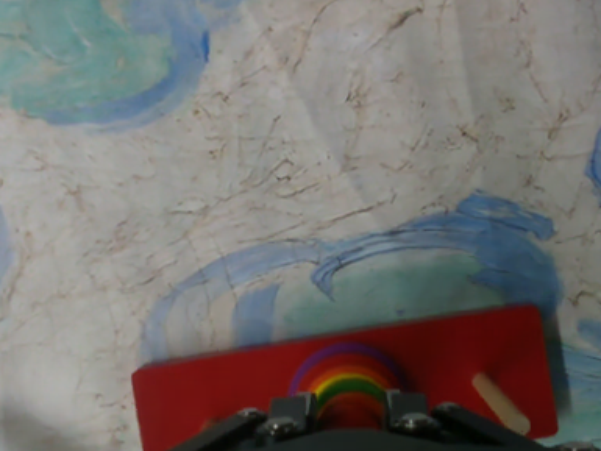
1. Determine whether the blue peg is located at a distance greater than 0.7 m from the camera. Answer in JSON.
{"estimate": null}
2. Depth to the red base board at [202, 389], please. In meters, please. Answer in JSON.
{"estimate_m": 0.310}
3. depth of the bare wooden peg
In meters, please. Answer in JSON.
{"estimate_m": 0.271}
